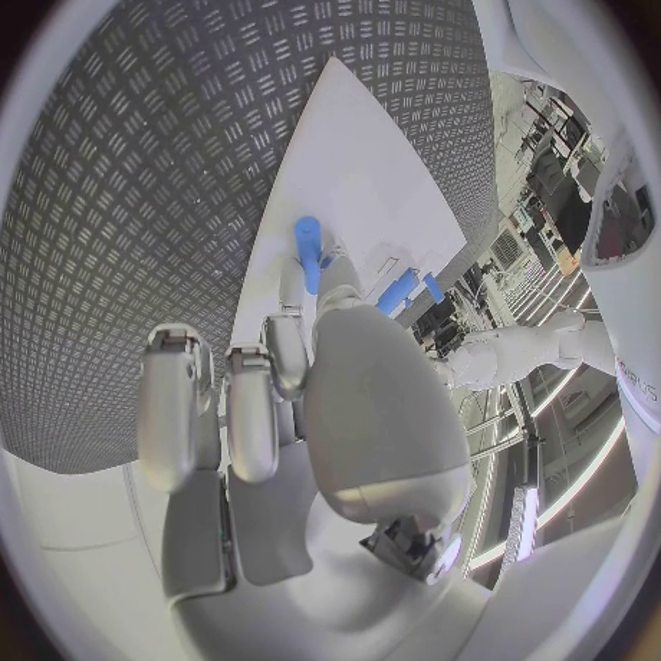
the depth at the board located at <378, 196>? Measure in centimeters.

11.5

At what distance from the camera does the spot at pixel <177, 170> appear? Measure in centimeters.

4.9

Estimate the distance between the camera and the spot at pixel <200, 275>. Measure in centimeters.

9.2

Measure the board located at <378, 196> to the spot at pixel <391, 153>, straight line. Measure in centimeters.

2.6

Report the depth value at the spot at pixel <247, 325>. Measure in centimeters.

15.1

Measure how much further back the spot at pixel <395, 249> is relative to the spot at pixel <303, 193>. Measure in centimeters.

9.1

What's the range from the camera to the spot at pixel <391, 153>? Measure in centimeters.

9.2

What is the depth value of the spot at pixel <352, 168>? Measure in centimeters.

9.0

